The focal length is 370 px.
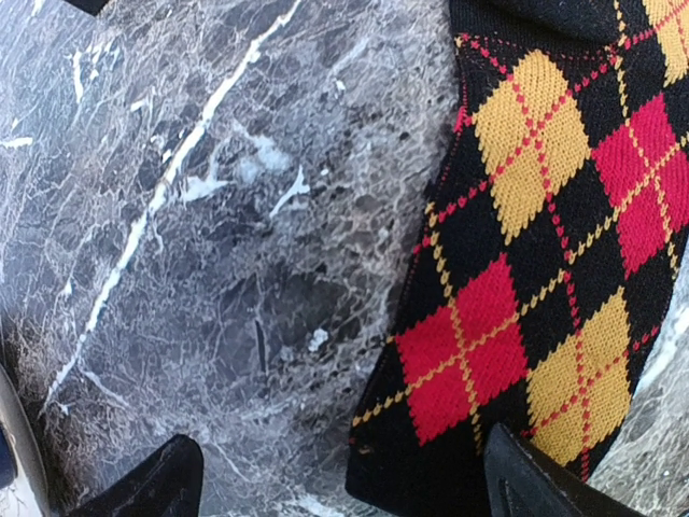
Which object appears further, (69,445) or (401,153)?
(69,445)

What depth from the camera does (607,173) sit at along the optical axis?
0.263ft

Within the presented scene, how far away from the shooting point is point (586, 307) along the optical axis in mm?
83

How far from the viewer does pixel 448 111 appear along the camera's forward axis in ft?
0.32

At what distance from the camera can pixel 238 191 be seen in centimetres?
11.8

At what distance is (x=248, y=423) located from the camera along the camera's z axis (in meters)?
0.12

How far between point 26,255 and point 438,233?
0.718ft

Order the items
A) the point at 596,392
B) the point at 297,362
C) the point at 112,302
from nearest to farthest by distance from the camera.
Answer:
1. the point at 596,392
2. the point at 297,362
3. the point at 112,302

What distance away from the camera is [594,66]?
0.259 feet

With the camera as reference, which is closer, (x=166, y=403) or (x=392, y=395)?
(x=392, y=395)

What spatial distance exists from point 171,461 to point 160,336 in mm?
67

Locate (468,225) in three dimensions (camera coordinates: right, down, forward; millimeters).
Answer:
(35, -9, 93)

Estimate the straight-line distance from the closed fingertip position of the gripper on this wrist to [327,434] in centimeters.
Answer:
2.1

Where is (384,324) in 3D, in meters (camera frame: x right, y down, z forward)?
(0.014, 0.019, 0.105)

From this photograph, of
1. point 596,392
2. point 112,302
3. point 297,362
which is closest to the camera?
point 596,392

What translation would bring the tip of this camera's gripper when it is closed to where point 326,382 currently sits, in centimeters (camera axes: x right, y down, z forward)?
(-0.5, -1.4, 2.0)

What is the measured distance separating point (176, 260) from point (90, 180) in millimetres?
68

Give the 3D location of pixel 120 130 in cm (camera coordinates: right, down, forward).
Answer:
(-9.4, -5.6, 13.6)

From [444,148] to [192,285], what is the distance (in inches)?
3.74

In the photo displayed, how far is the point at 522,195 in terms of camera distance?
0.09 metres

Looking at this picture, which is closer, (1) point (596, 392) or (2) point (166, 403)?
(1) point (596, 392)

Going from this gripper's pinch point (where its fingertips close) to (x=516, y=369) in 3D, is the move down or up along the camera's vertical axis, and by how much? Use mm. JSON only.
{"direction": "up", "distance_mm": 23}

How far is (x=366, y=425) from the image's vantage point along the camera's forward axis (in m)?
0.10

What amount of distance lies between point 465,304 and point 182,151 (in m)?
0.11

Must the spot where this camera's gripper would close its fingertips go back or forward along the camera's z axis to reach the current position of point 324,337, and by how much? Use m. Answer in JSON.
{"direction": "forward", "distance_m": 0.020}

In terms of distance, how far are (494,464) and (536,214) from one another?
0.07m

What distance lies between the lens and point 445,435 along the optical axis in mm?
92
